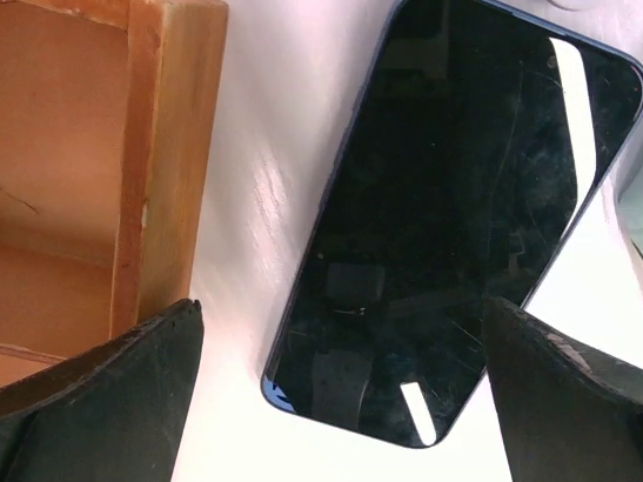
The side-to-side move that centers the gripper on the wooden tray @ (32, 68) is 8.4cm left.
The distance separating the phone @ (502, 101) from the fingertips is 7.2cm.
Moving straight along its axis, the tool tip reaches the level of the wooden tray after 4.5cm.
